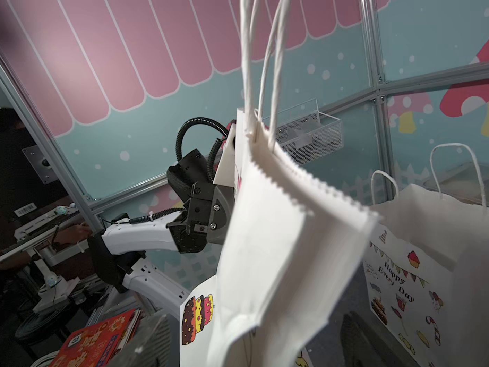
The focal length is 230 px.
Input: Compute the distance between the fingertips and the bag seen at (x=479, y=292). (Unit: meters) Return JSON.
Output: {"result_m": 0.421}
